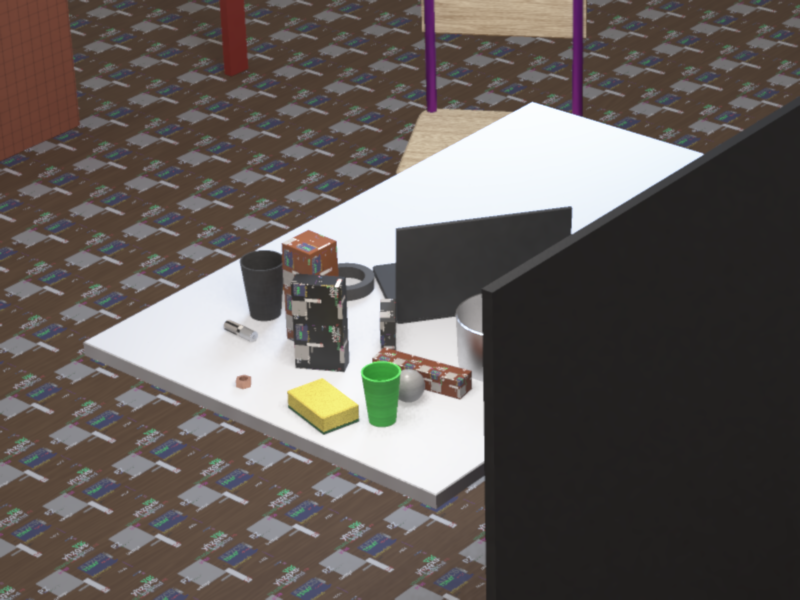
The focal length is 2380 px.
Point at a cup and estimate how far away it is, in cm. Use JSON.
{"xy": [263, 283], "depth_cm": 428.6}
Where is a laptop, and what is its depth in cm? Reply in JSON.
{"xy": [463, 258], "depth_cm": 425.4}
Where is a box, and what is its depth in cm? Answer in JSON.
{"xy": [431, 373], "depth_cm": 407.6}
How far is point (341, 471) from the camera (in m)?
5.528
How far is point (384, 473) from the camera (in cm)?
387.5
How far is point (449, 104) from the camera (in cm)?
736.5
